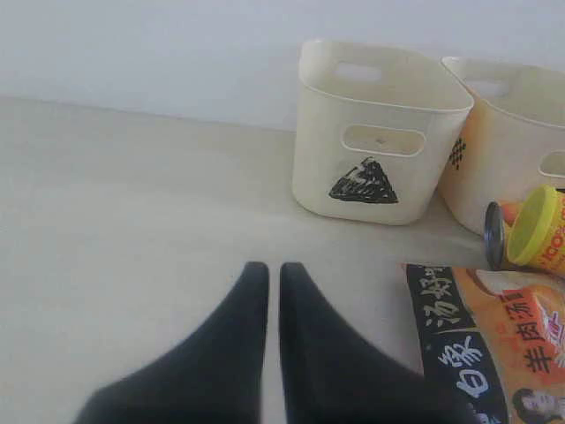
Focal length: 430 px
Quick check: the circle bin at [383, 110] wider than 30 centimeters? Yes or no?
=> no
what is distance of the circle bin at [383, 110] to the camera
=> 39.5 centimeters
